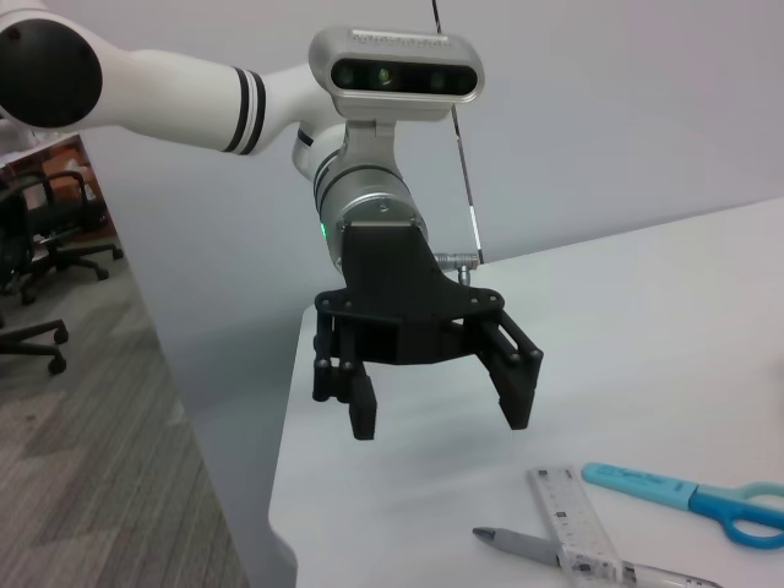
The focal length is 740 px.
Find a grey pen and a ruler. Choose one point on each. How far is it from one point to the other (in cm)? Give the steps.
Grey pen: at (523, 545), depth ≈ 41.4 cm
Ruler: at (589, 560), depth ≈ 39.4 cm
Difference in the image plane ≈ 3.1 cm
Depth difference = 41.4 - 39.4 = 2.0 cm
Total distance = sqrt(difference in the image plane^2 + depth difference^2) = sqrt(3.1^2 + 2.0^2) = 3.7 cm
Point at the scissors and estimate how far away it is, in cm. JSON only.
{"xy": [728, 505], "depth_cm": 40.3}
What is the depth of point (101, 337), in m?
3.325
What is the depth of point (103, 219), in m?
5.293
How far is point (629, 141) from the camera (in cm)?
82.4
